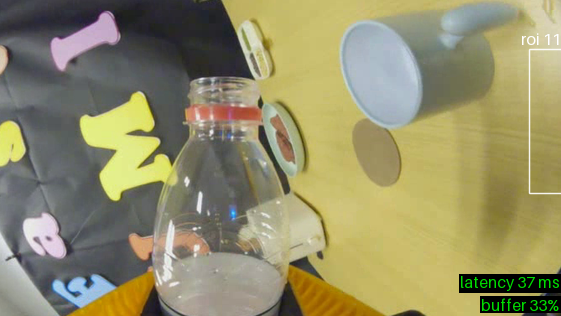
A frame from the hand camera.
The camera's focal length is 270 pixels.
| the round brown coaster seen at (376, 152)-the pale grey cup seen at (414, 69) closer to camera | the pale grey cup |
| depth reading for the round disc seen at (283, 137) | 69.1 cm |
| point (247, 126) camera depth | 10.3 cm |
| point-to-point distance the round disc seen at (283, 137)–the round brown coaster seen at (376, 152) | 33.2 cm |
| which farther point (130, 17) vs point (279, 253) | point (130, 17) |
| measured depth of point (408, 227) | 37.2 cm |
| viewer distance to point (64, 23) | 68.6 cm |
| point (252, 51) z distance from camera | 64.8 cm |
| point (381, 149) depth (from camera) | 37.8 cm |
